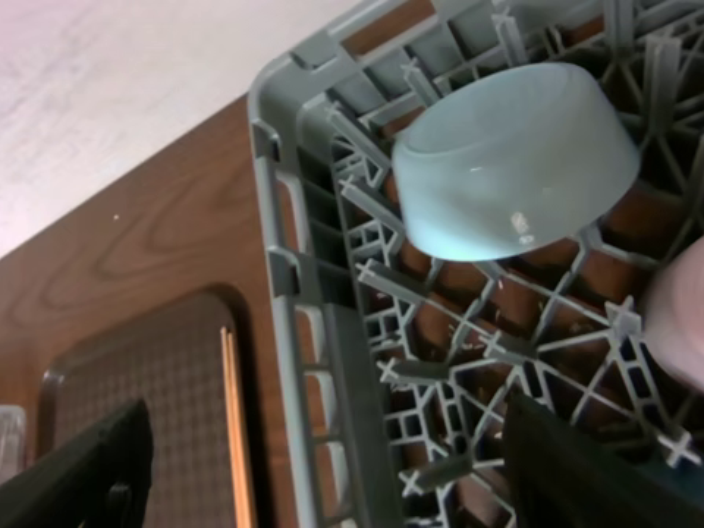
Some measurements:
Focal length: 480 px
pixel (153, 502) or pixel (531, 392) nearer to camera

pixel (531, 392)

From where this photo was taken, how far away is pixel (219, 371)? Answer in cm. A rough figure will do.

40

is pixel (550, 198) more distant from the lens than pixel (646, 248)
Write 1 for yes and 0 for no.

0

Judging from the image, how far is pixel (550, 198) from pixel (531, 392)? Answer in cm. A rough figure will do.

12

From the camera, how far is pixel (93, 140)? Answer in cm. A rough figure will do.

49

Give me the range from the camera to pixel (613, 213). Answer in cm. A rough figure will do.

28

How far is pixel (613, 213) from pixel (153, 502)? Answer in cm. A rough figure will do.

42

